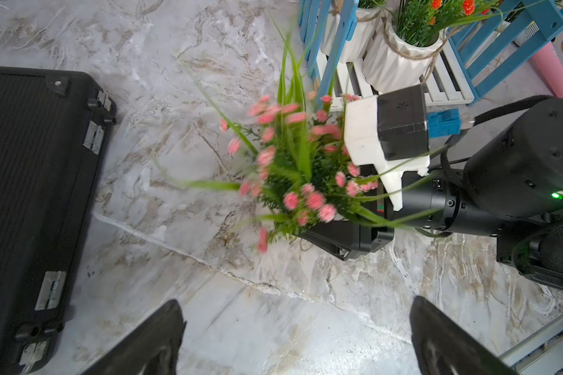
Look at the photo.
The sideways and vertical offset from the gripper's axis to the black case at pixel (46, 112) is 268 millimeters to the left and 40 millimeters up.
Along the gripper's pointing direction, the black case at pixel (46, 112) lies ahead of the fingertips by 186 millimeters.
